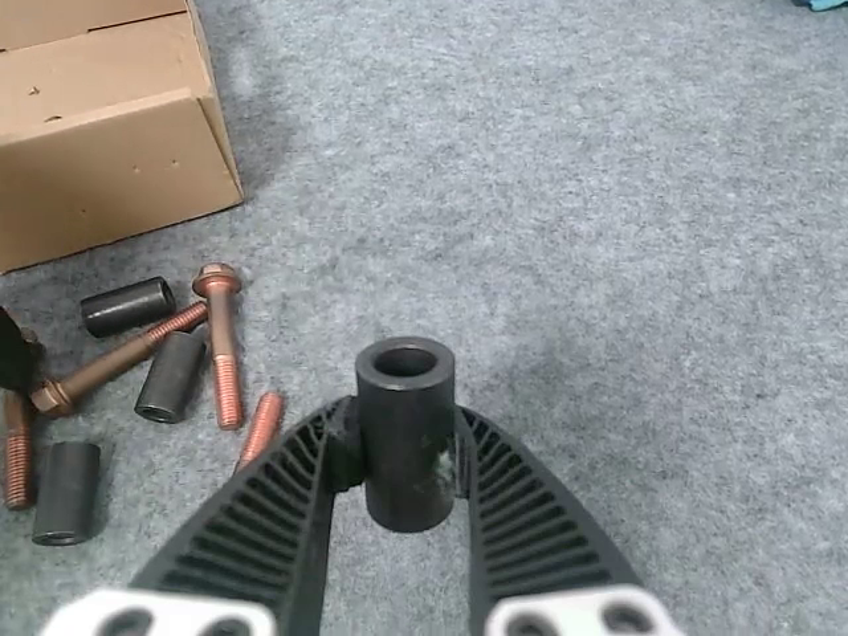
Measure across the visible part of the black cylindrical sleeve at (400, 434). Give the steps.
Physical size ≈ 1.8 cm
Endpoints: (362, 435), (454, 433)
Size in pixels = √((454 - 362)² + (435 - 433)²) = 92 px
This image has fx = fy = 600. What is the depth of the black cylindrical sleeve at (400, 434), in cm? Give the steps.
Depth = focal length × physical size / size in pixels = 600 × 1.8 / 92 = 11.7 cm
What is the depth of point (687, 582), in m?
0.212
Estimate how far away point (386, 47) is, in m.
0.373
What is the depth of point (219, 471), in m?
0.235
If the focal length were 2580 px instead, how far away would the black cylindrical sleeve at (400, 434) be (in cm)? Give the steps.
Depth = focal length × physical size / size in pixels = 2580 × 1.8 / 92 = 50.5 cm
